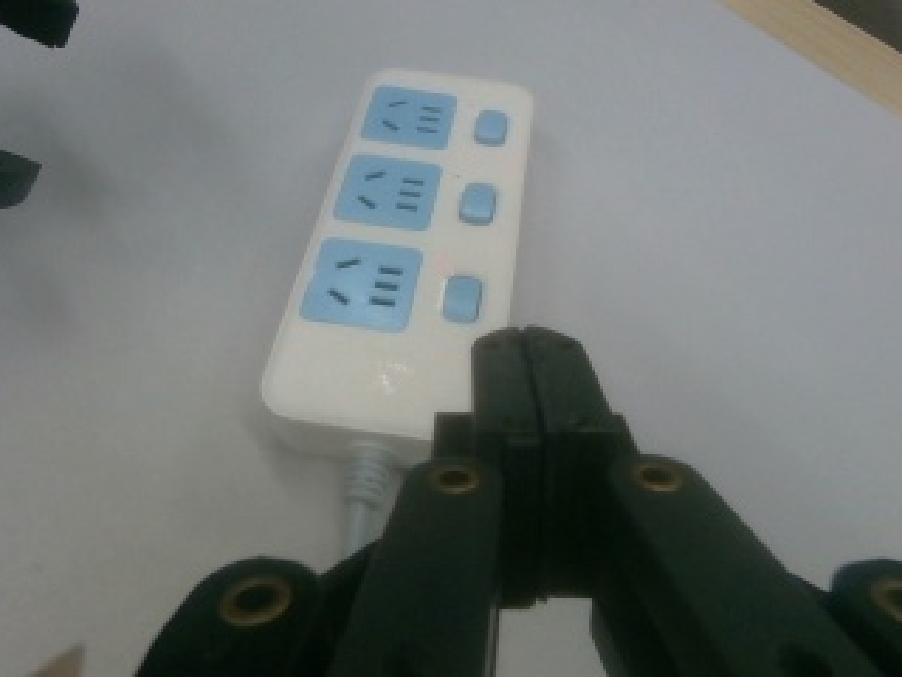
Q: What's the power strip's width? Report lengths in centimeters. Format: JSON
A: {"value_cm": 7.0}
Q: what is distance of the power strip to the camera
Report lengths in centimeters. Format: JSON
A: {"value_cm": 19.9}
